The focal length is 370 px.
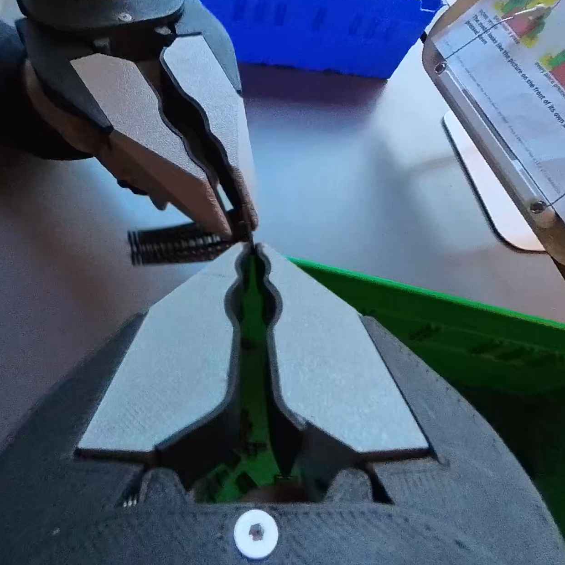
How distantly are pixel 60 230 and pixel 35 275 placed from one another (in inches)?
1.69

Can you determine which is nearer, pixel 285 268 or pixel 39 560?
pixel 39 560

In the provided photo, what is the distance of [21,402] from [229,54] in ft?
0.796

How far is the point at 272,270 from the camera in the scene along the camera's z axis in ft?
0.381

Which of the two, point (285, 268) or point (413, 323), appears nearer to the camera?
point (285, 268)

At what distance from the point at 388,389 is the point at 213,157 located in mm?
125

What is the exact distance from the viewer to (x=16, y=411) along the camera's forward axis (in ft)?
0.731

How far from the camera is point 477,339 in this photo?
10.26 inches

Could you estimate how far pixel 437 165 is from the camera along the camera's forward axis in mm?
463

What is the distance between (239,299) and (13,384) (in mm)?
214

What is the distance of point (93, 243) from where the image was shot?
29.1cm

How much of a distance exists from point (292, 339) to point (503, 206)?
45.5cm

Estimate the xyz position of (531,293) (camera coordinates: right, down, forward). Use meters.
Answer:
(0.254, 0.013, 0.401)

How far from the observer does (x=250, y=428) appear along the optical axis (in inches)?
10.13

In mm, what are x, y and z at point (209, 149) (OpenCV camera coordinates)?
(-33, -58, 161)

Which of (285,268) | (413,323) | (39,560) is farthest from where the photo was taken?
(413,323)

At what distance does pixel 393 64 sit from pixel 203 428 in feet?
1.847

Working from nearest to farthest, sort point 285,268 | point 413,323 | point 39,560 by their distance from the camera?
point 39,560 → point 285,268 → point 413,323

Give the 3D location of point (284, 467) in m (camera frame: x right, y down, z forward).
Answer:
(0.000, 0.120, 0.237)

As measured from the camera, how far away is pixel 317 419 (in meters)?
0.070

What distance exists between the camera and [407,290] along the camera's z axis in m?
0.223

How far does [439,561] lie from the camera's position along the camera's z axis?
0.161 ft
